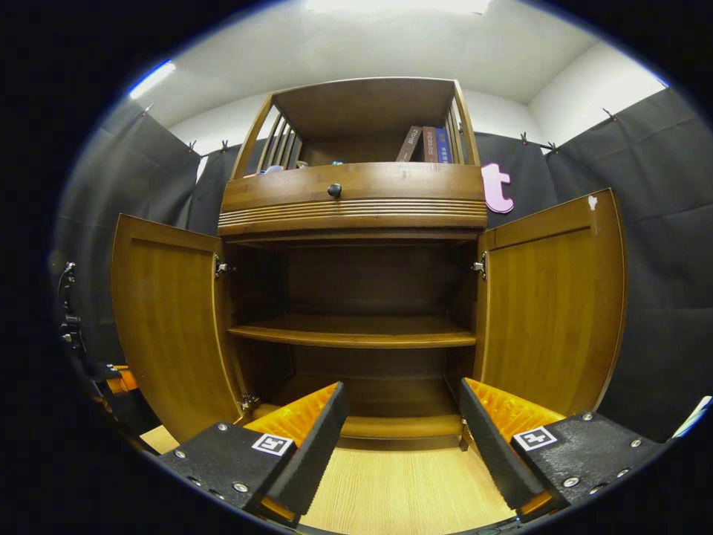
From the camera's viewpoint, the farther of pixel <578, 299> and the dark knob seen at <333, 190> is the dark knob seen at <333, 190>.
Of pixel <339, 226> and pixel <407, 406>, nearest the camera position is pixel <339, 226>.
Depth-wise, of pixel <293, 176> and pixel <514, 191>, the nearer is pixel <293, 176>.
